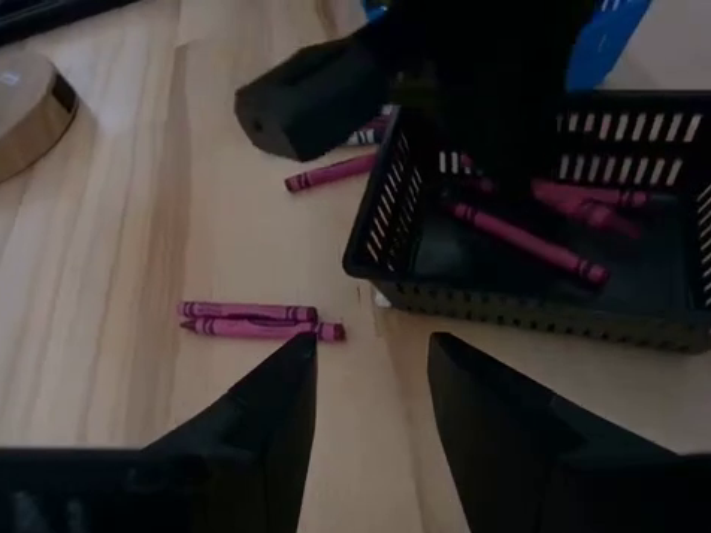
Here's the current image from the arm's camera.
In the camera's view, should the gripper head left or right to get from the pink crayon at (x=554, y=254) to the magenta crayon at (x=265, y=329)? left
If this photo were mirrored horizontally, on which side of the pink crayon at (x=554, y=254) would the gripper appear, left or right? right
